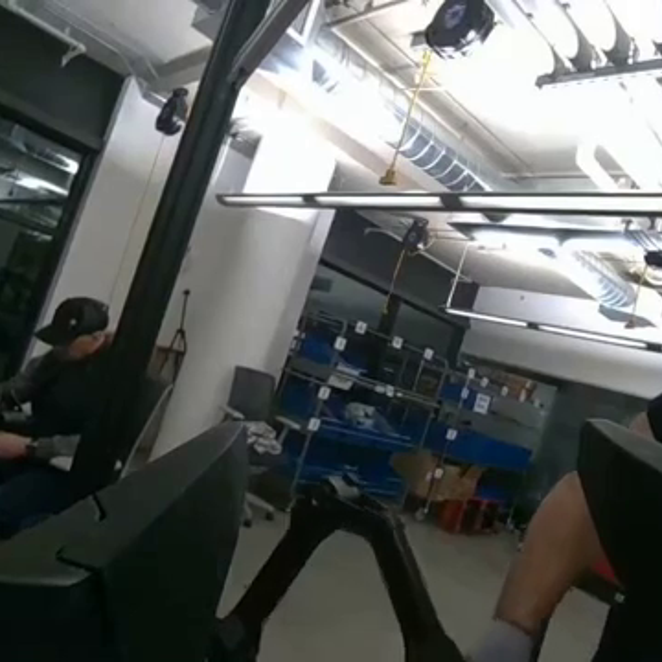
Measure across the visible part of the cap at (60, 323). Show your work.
Actual size ≈ 28.7 cm
Endpoints: (34, 333), (105, 307)
Apparent size = √((105 - 34)² + (333 - 307)²) = 76 px
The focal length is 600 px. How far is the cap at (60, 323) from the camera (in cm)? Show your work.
Depth = focal length × actual size / apparent size = 600 × 28.7 / 76 = 226.6 cm
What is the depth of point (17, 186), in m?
4.51
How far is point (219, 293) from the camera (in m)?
4.76
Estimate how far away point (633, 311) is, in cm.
494.8
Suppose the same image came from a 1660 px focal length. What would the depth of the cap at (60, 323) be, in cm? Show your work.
Depth = focal length × actual size / apparent size = 1660 × 28.7 / 76 = 626.9 cm
